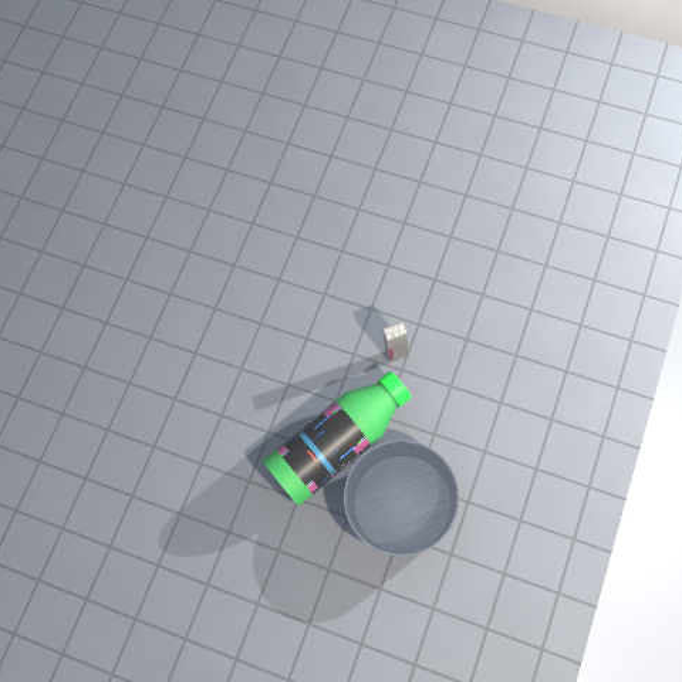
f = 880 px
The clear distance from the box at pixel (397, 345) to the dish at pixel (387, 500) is 81 mm.
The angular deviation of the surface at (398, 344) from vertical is 1 deg.
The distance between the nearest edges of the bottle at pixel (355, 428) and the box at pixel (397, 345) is 16 mm.
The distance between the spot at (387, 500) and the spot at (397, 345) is 132 mm.
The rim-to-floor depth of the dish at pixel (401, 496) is 36 mm.
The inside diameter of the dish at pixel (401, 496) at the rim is 91 mm.
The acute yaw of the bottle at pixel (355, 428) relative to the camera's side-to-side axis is 39 deg.
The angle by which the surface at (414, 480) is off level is 0 deg.
